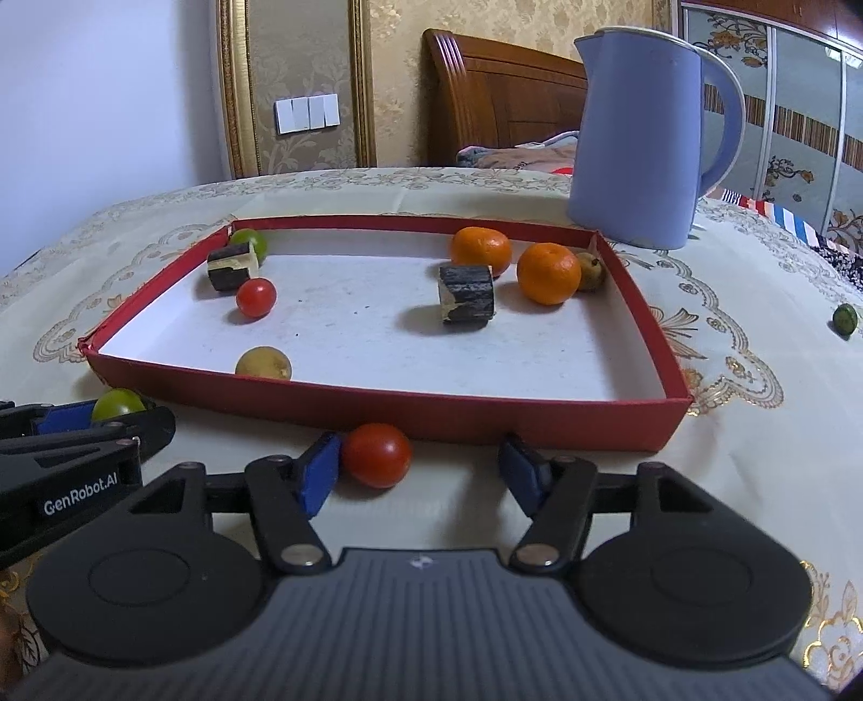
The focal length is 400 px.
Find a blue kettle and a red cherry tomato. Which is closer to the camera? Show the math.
Blue kettle: at (639, 181), depth ≈ 33.9 cm
Red cherry tomato: at (376, 451), depth ≈ 14.1 cm
Comparison: 14.1 < 33.9
Answer: red cherry tomato
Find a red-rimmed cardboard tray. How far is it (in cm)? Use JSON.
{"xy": [586, 373], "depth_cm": 20.8}
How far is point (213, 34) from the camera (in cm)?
65.6
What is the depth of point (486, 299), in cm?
22.6
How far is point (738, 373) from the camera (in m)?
0.198
